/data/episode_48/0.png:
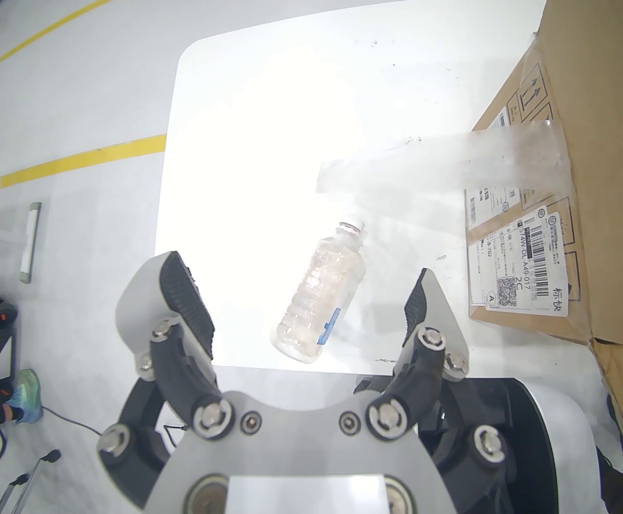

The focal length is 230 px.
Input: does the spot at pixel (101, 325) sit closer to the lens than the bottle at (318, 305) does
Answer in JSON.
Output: {"estimate": false}
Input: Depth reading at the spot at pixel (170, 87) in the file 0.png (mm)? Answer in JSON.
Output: {"estimate_mm": 1198}
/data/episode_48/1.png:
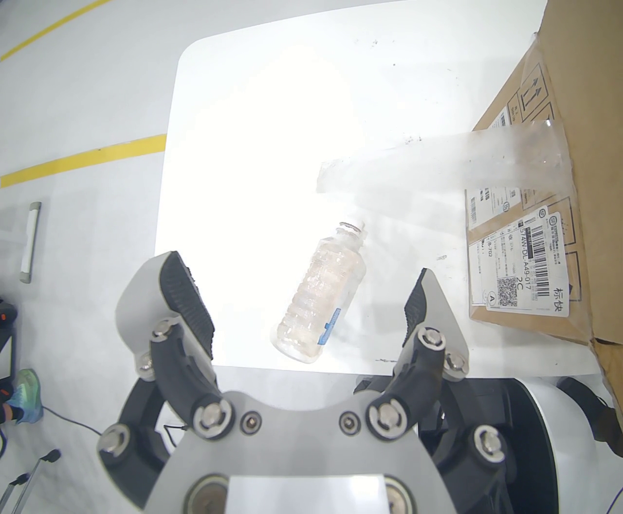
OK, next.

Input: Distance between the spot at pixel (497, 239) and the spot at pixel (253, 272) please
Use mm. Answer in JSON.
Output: {"estimate_mm": 297}
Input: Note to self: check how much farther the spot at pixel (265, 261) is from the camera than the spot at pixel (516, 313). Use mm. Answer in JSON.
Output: {"estimate_mm": 147}
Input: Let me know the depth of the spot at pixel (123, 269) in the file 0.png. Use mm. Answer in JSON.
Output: {"estimate_mm": 1088}
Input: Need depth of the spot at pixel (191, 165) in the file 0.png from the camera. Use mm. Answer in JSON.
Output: {"estimate_mm": 389}
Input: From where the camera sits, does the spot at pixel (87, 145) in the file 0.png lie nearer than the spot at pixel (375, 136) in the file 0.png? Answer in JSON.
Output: {"estimate": false}
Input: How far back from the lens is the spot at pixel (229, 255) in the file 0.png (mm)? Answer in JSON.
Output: {"estimate_mm": 354}
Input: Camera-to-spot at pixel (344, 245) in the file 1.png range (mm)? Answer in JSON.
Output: {"estimate_mm": 270}
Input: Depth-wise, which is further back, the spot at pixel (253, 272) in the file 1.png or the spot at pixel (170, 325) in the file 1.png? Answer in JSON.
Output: {"estimate": "spot at pixel (253, 272) in the file 1.png"}
